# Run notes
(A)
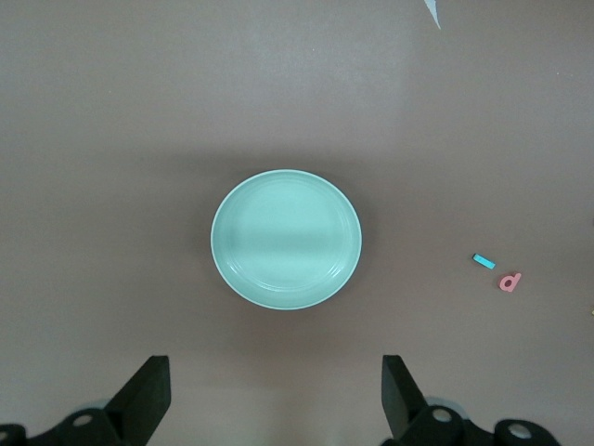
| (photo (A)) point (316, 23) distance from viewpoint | 17 inches |
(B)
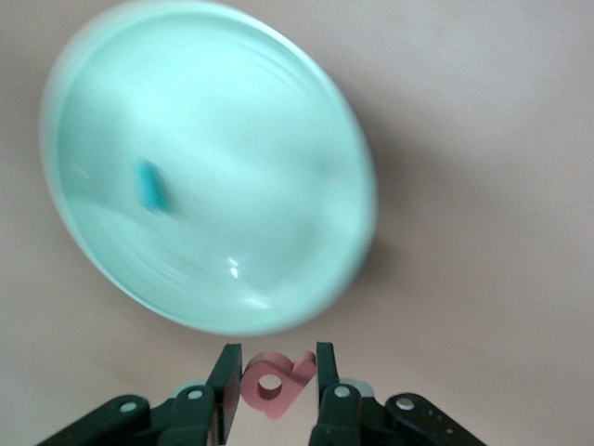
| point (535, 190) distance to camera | 8 inches |
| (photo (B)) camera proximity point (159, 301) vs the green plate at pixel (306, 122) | the green plate at pixel (306, 122) |
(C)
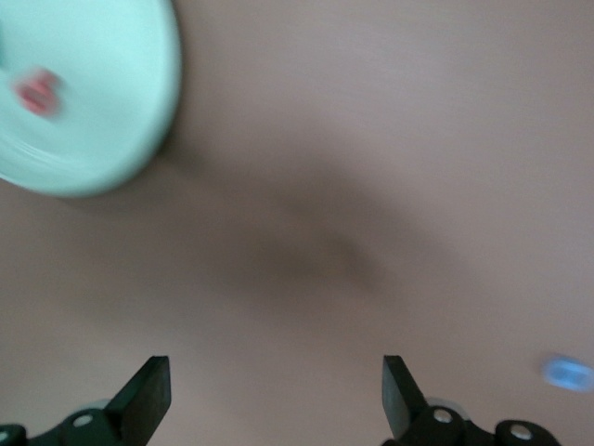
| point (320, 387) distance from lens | 13 inches |
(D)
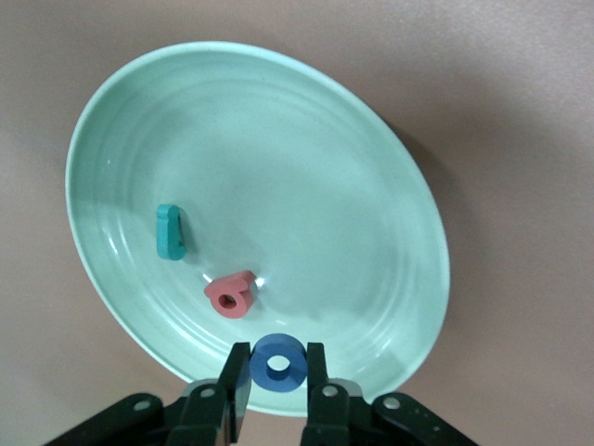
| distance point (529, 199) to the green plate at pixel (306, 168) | 4 inches |
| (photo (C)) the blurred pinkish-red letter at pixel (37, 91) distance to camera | 10 inches |
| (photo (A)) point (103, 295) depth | 20 inches |
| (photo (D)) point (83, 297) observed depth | 11 inches |
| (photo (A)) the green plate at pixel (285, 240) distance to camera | 20 inches |
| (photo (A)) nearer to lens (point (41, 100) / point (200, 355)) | point (41, 100) |
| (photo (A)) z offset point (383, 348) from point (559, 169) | 3 inches |
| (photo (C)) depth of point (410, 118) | 10 inches |
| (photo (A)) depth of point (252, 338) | 22 inches |
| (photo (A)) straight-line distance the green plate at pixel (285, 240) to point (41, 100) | 14 inches |
